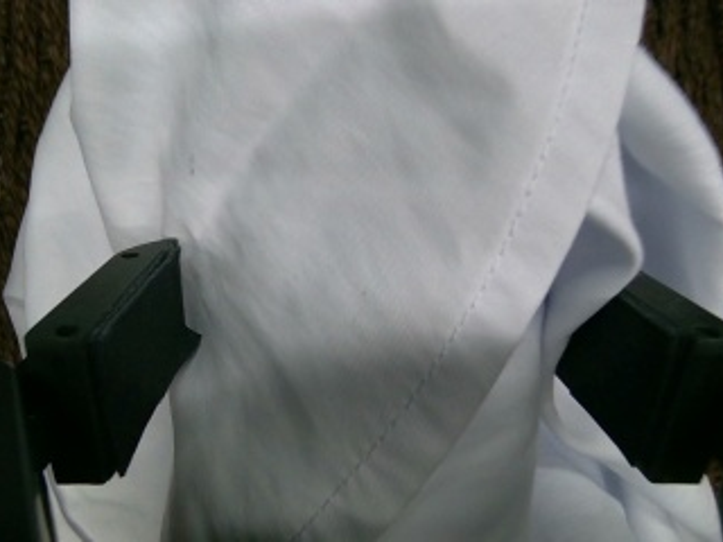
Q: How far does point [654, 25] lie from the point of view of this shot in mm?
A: 175 millimetres
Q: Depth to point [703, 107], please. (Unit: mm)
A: 172 millimetres
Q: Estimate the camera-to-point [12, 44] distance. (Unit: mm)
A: 153 millimetres
